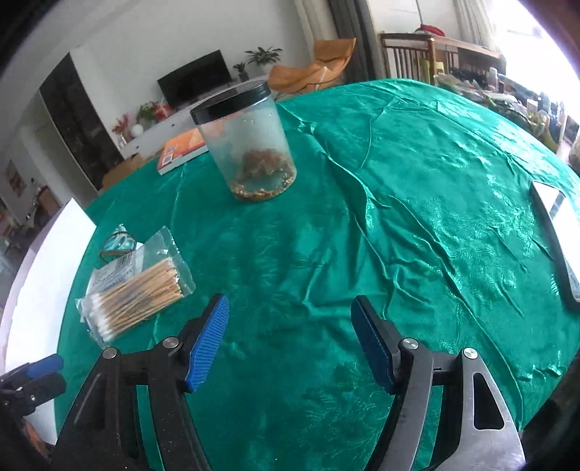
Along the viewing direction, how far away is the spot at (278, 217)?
Its depth is about 21.6 cm.

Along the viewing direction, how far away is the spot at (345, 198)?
Its depth is about 20.6 cm.

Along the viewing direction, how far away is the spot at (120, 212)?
Its depth is about 37.5 cm.

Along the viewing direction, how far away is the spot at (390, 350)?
Its depth is about 6.8 cm.

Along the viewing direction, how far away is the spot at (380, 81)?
Its depth is about 49.3 cm.

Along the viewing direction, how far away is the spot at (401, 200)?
Its depth is about 18.6 cm.

